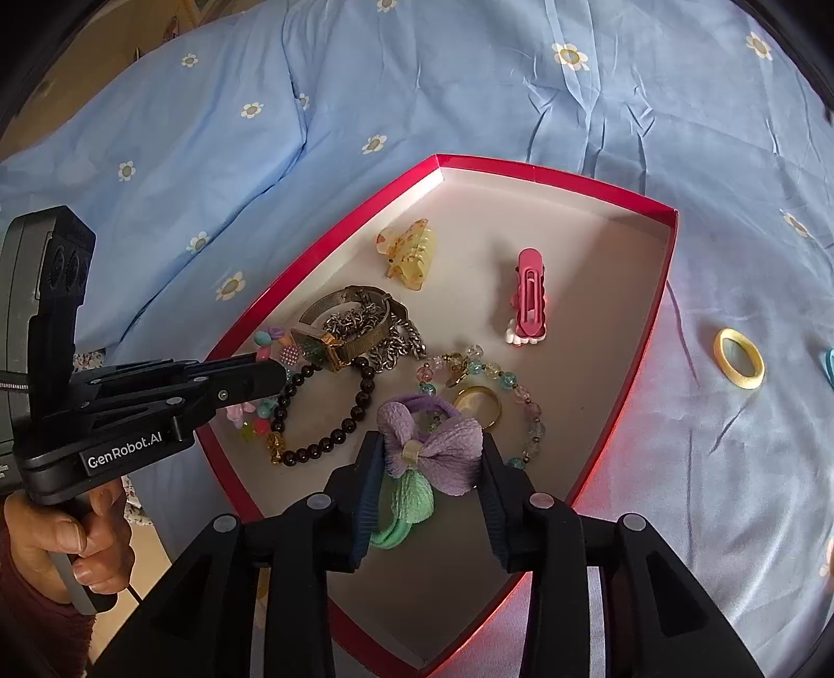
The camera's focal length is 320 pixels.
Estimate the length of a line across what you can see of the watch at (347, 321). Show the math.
Physical span ≈ 6.0 cm
Opposite edges: (303, 353), (388, 294)
Apparent span = sqrt((388 - 303)^2 + (353 - 294)^2) = 103 px
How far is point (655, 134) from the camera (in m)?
0.23
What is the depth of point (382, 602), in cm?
10.3
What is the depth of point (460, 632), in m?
0.09
